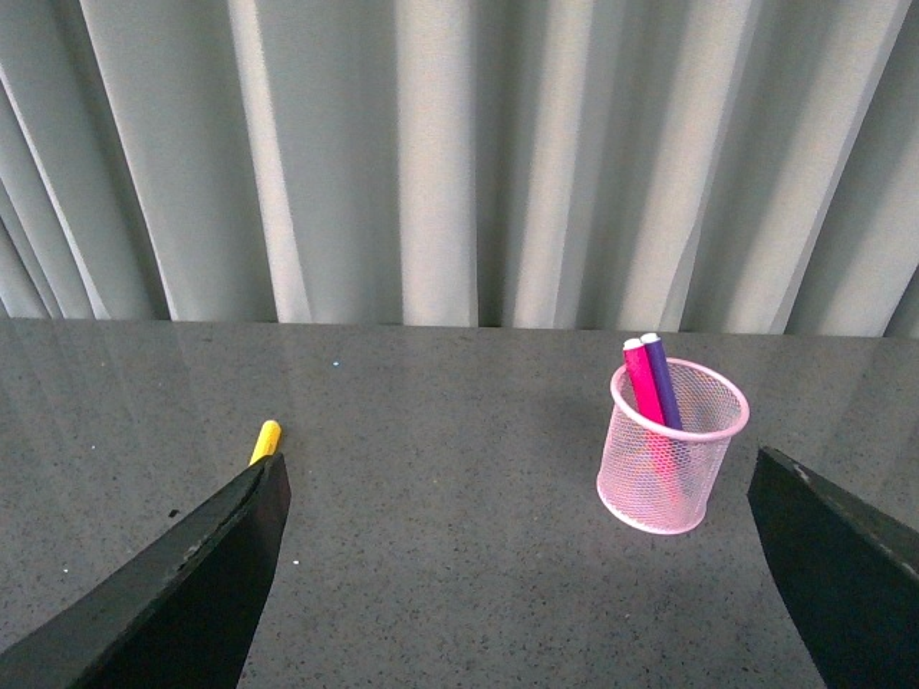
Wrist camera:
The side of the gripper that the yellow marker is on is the left.
